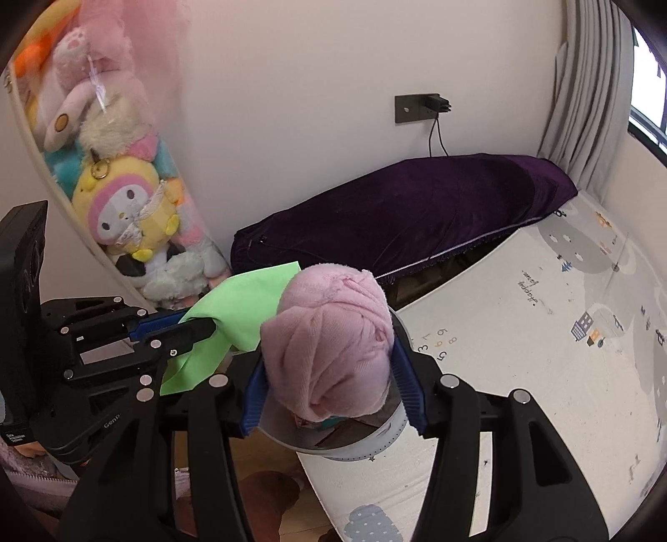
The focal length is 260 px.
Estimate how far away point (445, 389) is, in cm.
7.1
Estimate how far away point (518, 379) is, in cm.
44.8
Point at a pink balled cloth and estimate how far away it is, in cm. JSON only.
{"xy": [327, 343], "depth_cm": 8.4}
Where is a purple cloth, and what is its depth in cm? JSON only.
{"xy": [408, 215], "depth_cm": 61.9}
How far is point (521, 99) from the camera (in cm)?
70.7
